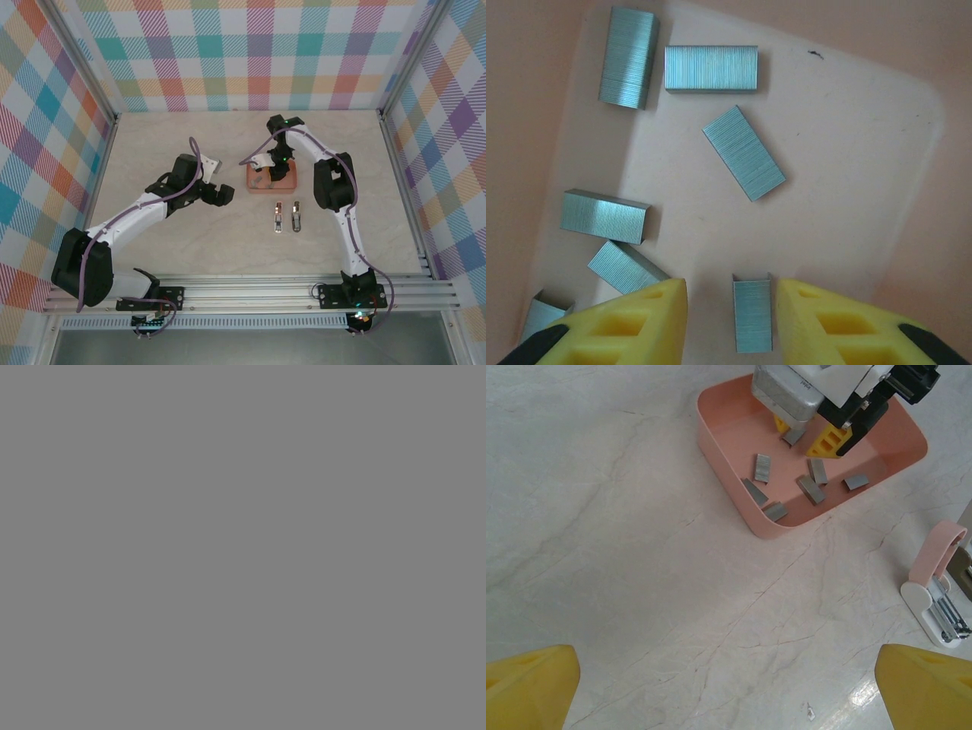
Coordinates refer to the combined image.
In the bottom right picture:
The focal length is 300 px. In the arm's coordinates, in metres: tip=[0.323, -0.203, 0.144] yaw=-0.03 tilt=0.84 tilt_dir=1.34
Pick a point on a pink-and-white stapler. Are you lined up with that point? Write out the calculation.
Pink-and-white stapler: pixel (935, 593)
Spot straight below the gripper: (688, 662)
Gap right in the image ≈ 0.198 m
Gap up in the image ≈ 0.049 m
Image right, in the arm's axes = (cos(yaw), sin(yaw)) = (cos(-0.03), sin(-0.03)) = (1.000, -0.030)
Image up, in the arm's axes = (-sin(yaw), cos(yaw)) = (0.030, 1.000)
Move = gap right * image right + gap up * image up = 0.198 * (1.000, -0.030) + 0.049 * (0.030, 1.000) = (0.199, 0.043) m
Goal = tip + move = (0.323, -0.203) + (0.199, 0.043) = (0.522, -0.160) m
Distance to move = sqrt(0.199^2 + 0.043^2) = 0.204 m
Lined up (within 0.02 m)? 0.204 >= 0.02, so no
